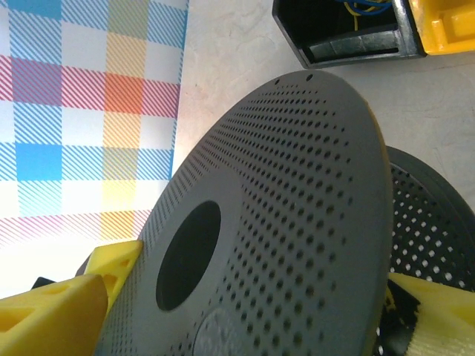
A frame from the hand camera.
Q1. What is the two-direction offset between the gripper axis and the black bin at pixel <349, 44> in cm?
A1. right: 9.3, then up: 6.6

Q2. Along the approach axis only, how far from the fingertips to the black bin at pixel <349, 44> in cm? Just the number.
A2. 19.9

